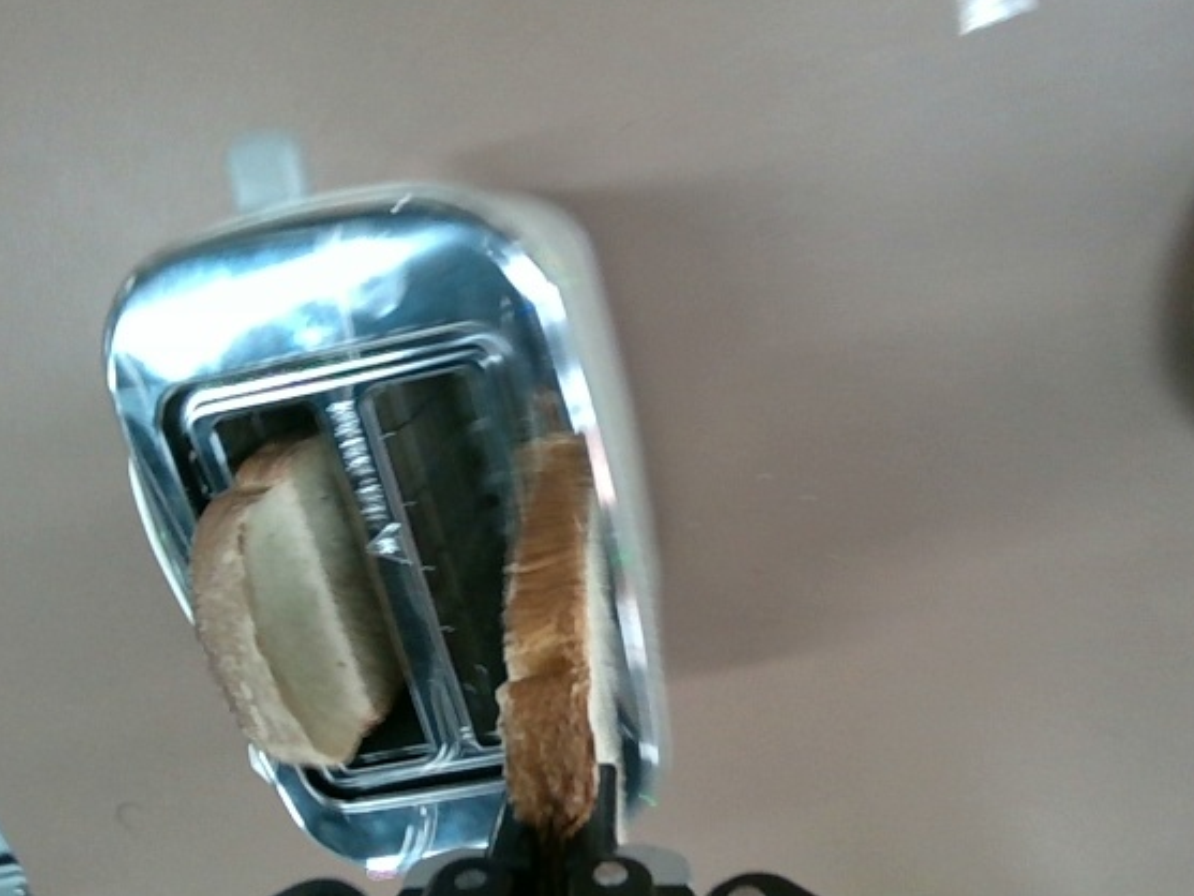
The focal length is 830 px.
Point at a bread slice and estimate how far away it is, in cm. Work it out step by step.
Pixel: (292, 629)
Endpoints: (242, 466), (334, 763)
Size in the image = sqrt((334 - 242)^2 + (763 - 466)^2) = 311 px
Actual size ≈ 10.2 cm
Depth = focal length * actual size / size in the image = 830 * 10.2 / 311 = 27.2 cm
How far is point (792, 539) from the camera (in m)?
0.47
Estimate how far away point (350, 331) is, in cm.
24.9
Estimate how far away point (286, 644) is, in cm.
25.6
